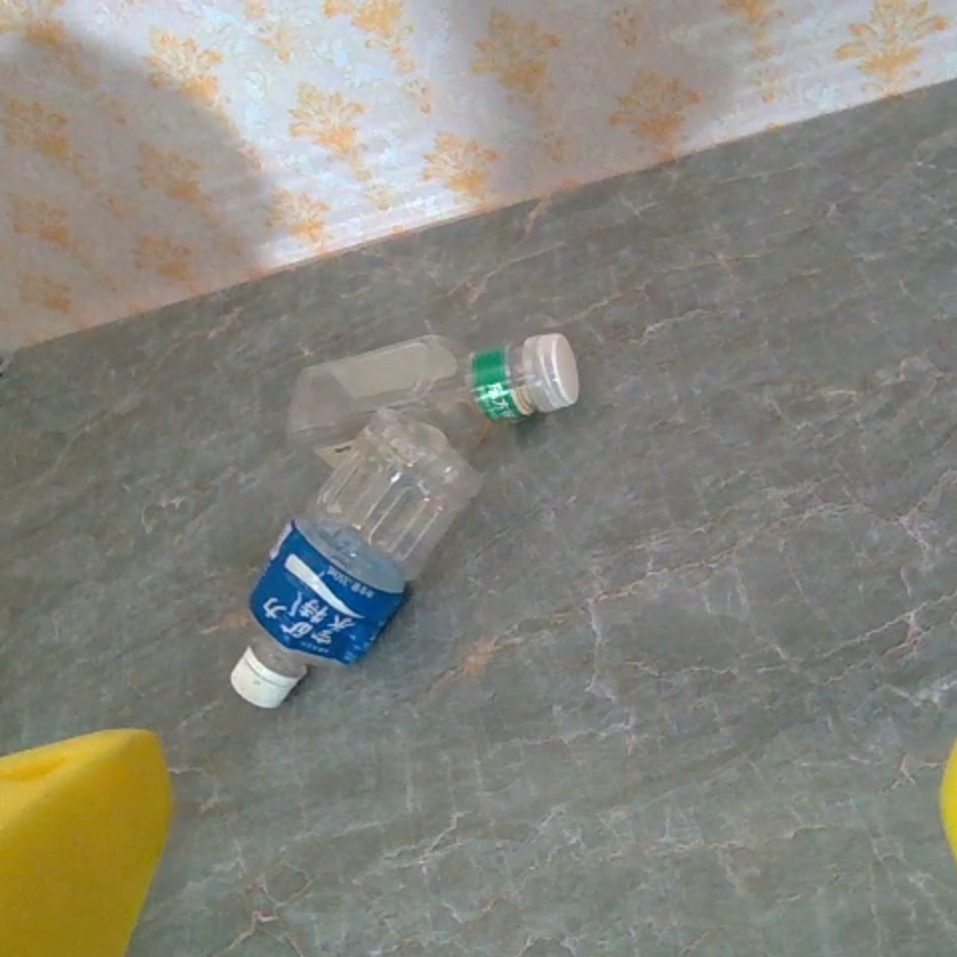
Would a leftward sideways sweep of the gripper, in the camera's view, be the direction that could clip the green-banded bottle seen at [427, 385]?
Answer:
Yes.
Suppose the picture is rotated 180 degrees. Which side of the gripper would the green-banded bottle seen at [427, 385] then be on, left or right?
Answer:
Right.
